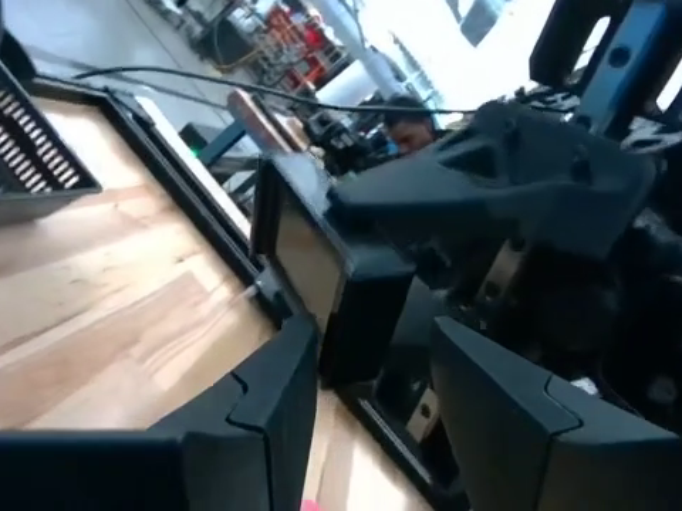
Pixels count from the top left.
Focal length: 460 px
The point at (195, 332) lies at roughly 445 mm from the camera.
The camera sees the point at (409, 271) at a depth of 97 mm.
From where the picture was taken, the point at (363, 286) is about 94 mm away.
